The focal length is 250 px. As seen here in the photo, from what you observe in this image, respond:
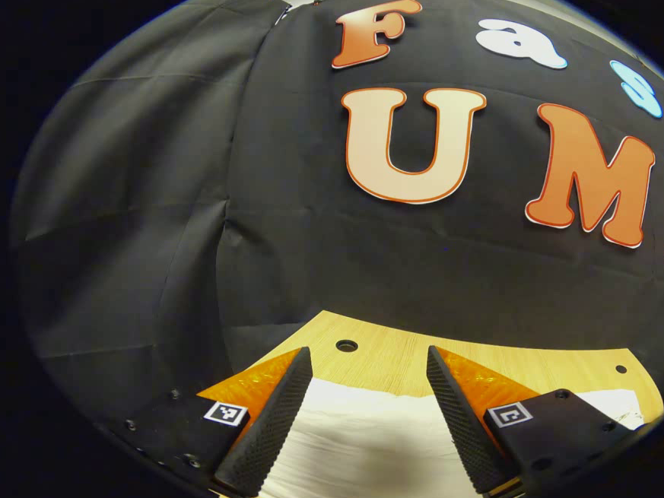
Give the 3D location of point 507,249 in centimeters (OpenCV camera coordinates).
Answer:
(40.2, -0.1, 45.6)

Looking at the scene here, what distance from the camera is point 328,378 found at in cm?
48.4

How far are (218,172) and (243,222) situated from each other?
16.8 centimetres

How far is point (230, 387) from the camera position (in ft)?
0.311

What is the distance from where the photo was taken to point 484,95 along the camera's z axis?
1.189 ft

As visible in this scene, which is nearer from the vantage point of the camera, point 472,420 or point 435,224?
point 472,420

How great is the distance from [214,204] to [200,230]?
0.085 meters

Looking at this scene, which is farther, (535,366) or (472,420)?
(535,366)

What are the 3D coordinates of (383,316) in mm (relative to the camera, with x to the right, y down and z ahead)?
(153, 235, 700)

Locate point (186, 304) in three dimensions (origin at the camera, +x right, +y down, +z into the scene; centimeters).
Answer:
(-39.2, 16.1, 54.9)

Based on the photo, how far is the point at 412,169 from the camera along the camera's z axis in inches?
20.39

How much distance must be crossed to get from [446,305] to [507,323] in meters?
0.194

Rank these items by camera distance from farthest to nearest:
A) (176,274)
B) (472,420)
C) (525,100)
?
(176,274) > (525,100) > (472,420)

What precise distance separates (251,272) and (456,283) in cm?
56.8

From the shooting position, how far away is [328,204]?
2.195 ft

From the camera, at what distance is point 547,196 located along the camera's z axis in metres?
0.363

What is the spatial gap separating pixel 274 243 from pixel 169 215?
0.308 m

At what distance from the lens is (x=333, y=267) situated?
0.732m

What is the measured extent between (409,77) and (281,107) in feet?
1.140

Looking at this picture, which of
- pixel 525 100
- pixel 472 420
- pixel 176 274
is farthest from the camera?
pixel 176 274

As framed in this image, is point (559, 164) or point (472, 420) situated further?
point (559, 164)

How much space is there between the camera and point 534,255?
0.422 m

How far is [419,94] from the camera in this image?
0.443 metres
